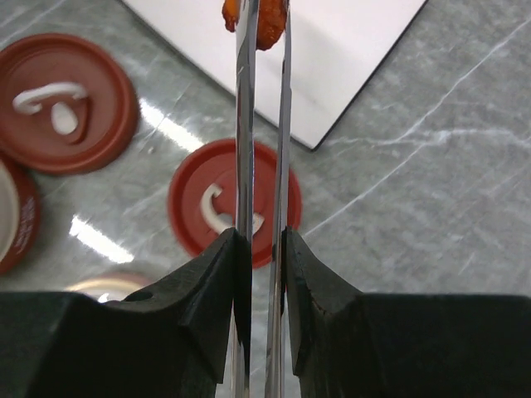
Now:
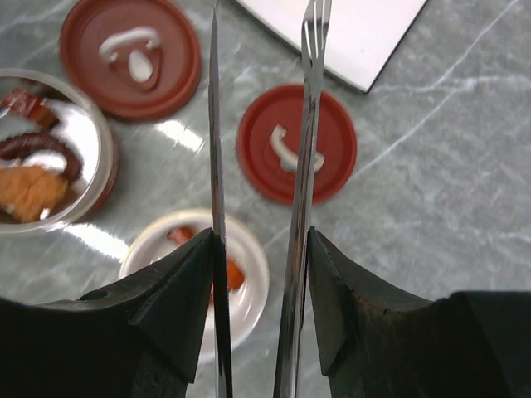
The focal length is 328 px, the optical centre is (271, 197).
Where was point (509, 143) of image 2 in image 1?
[485, 204]
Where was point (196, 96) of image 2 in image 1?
[130, 147]
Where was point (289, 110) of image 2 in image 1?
[227, 166]
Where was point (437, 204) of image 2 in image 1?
[397, 270]
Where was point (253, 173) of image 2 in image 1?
[182, 235]
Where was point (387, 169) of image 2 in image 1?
[341, 230]
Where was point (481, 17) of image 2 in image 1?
[459, 64]
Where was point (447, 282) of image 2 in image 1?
hidden
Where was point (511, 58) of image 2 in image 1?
[492, 109]
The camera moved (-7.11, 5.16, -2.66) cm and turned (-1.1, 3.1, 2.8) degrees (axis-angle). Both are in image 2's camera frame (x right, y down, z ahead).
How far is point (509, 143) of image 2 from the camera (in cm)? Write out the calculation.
Match in image 1: (485, 204)
Lens distortion: small
With the camera's turn undone = (485, 204) rotated by (1.1, -3.1, -2.8) degrees = (460, 188)
Disparity in x = 460 - 509 = -49 px
Pixels from centre = 460 - 271 = 189 px
Depth = (focal length × move right - pixels from centre × move ahead) / disparity = (328 × (-7.11) - 189 × (-2.66)) / (-49) = (-2332.08 - (-502.74)) / (-49) = -1829.34 / (-49) = 37.3 cm
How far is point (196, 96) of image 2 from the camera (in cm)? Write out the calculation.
Match in image 1: (130, 147)
Lens distortion: small
With the camera's turn undone = (130, 147) rotated by (1.1, -3.1, -2.8) degrees = (105, 147)
Disparity in x = 105 - 196 = -91 px
Pixels from centre = 105 - 271 = -166 px
Depth = (focal length × move right - pixels from centre × move ahead) / disparity = (328 × (-7.11) - (-166) × (-2.66)) / (-91) = (-2332.08 - 441.56) / (-91) = -2773.64 / (-91) = 30.5 cm
